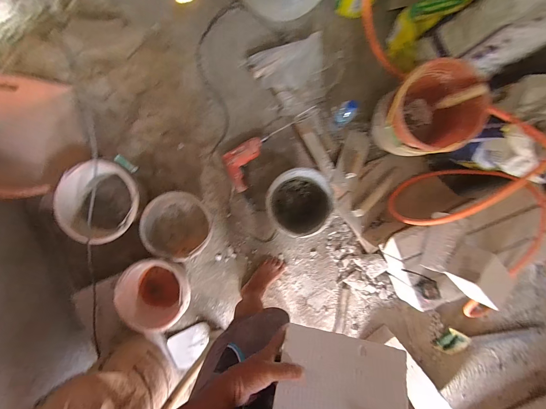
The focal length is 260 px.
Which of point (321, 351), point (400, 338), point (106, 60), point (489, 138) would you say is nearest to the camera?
point (321, 351)

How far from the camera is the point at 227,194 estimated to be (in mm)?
1099

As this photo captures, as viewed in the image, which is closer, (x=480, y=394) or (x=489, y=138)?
(x=489, y=138)

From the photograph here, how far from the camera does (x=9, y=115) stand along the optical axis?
0.971 metres

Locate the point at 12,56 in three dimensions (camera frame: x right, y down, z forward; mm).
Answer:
(-1075, -611, 1068)

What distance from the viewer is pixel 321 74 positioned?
1.109 metres

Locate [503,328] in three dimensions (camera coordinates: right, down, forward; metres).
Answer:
(1.066, 0.574, 1.197)

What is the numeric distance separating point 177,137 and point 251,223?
1.571ft

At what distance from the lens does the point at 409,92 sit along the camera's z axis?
0.922 meters

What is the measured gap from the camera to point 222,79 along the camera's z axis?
1104mm

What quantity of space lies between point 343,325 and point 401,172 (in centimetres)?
71.2

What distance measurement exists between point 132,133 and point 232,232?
0.571 metres

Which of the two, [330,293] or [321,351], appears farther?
[330,293]

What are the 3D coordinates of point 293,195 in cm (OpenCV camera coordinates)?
(8.9, -4.1, 113.4)

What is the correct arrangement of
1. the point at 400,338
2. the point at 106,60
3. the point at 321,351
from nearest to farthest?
the point at 321,351 → the point at 106,60 → the point at 400,338

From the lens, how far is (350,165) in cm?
111.4

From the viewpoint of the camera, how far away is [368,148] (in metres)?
1.145

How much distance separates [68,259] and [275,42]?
1308 millimetres

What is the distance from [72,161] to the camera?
1.108 meters

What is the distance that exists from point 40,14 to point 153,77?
51.7 centimetres

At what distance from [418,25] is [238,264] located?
48.50 inches

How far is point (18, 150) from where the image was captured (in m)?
0.982

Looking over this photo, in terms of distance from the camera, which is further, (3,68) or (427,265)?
(3,68)
